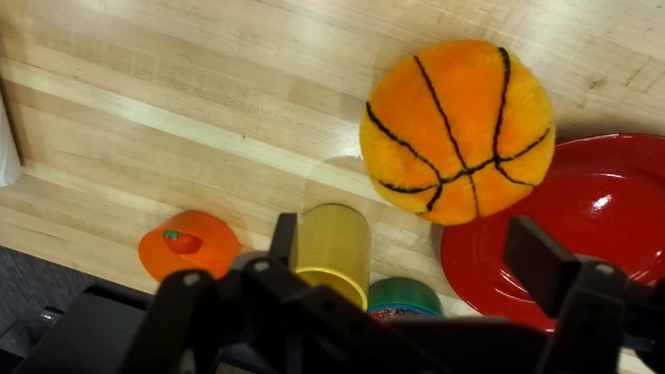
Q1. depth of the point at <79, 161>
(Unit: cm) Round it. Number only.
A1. 46

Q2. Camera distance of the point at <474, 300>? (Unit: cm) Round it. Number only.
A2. 43

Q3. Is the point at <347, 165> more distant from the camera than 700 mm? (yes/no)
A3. No.

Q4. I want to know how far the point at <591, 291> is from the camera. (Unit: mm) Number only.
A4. 98

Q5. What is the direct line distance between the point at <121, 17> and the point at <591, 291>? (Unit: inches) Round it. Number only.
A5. 16

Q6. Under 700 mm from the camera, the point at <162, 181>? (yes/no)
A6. Yes.

